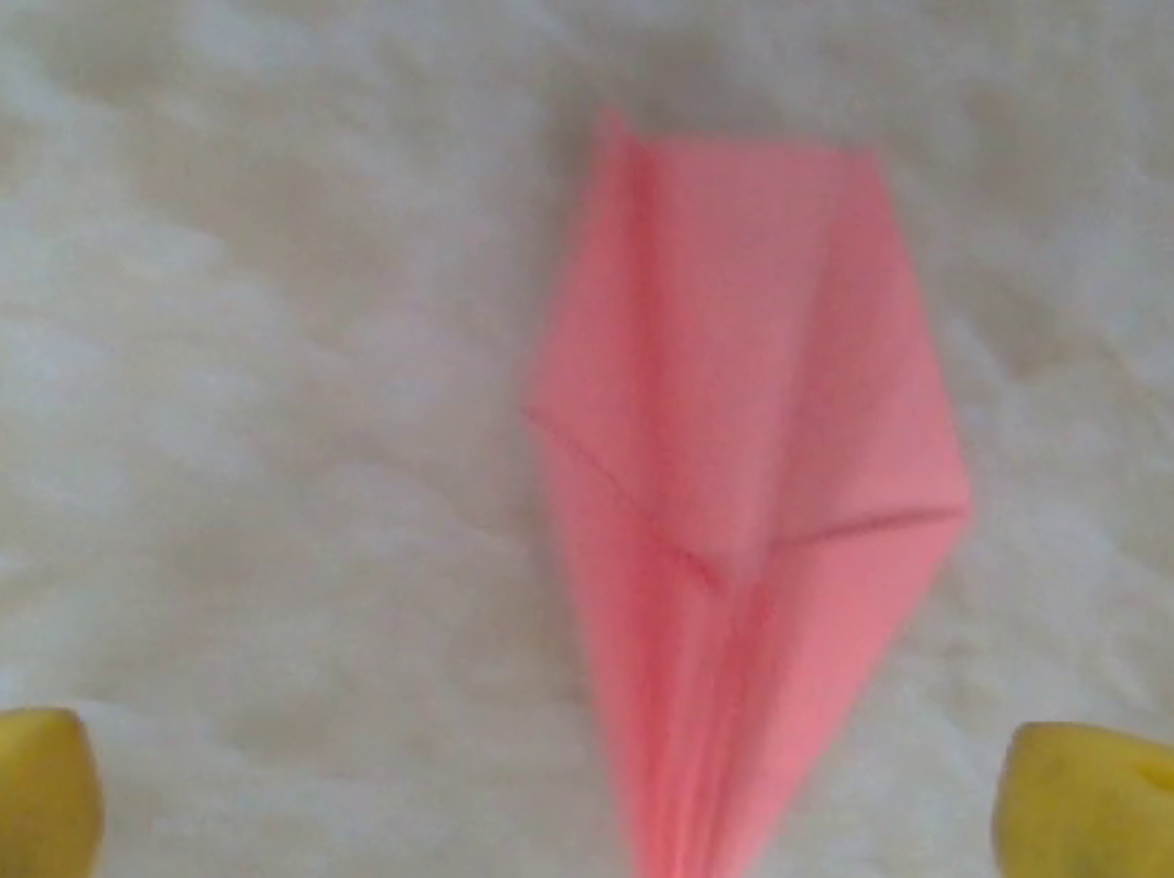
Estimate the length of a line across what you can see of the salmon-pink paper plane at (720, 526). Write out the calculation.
Actual size ≈ 10.4 cm
Edges: (565, 562), (964, 471)
Size in the image = √((964 - 565)² + (562 - 471)²) = 409 px
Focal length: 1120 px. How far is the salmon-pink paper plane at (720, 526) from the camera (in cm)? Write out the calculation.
Distance from the camera = focal length · actual size / size in the image = 1120 · 10.4 / 409 = 28.5 cm
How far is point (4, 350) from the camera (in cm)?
27.4
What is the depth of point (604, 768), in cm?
27.2
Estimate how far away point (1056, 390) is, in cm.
30.7
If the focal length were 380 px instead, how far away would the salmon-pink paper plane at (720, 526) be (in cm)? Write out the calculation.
Distance from the camera = focal length · actual size / size in the image = 380 · 10.4 / 409 = 9.7 cm
